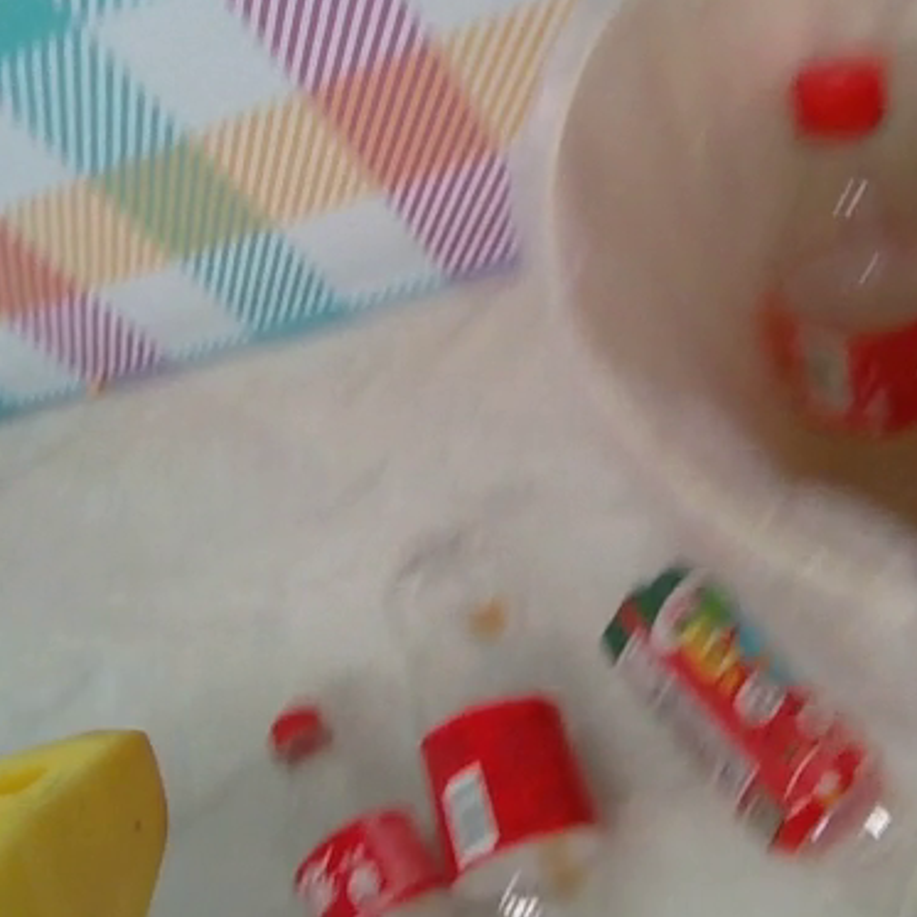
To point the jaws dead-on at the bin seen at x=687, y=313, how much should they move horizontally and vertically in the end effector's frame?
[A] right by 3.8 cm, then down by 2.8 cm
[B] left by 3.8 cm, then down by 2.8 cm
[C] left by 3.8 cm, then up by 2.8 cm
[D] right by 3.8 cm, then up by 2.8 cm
A
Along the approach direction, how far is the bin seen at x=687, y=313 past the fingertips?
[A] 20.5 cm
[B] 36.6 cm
A
